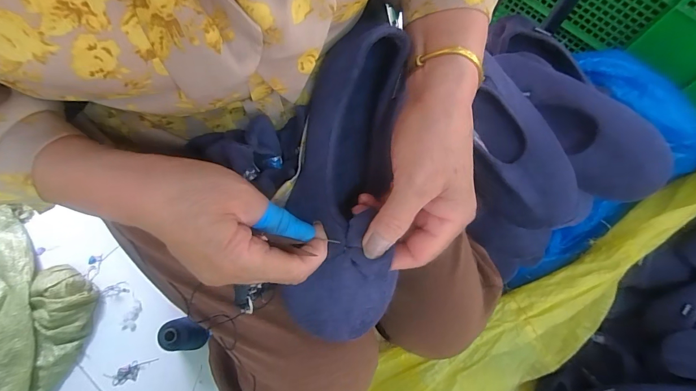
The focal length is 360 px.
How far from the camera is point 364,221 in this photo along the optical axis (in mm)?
254

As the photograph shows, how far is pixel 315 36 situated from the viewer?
21.1cm

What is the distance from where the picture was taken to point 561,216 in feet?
1.348

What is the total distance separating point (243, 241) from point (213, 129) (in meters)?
0.120

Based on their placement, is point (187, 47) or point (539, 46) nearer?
point (187, 47)

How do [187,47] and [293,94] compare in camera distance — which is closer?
[187,47]

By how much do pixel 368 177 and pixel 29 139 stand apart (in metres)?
0.222

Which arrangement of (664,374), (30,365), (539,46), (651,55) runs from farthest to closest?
(651,55)
(30,365)
(664,374)
(539,46)

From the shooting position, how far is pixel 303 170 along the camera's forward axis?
28.4cm

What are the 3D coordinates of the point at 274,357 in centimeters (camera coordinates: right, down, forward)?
(-5.5, 12.3, 26.9)

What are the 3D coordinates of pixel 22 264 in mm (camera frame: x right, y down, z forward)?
(-655, 140, 717)

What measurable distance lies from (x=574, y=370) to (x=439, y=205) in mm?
647

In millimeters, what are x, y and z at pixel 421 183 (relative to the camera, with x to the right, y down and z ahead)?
(45, -7, 217)

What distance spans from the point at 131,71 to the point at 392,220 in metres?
0.170

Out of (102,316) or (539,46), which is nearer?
(539,46)

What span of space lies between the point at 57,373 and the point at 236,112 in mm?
723

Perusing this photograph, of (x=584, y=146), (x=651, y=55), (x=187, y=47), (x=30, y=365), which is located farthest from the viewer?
(x=651, y=55)

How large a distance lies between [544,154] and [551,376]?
0.479m

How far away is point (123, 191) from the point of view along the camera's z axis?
0.208 meters

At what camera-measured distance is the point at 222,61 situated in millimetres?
197

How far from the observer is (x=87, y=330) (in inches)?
27.83

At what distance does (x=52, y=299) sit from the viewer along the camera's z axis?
672mm

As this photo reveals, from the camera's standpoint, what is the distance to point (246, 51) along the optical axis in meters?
0.204
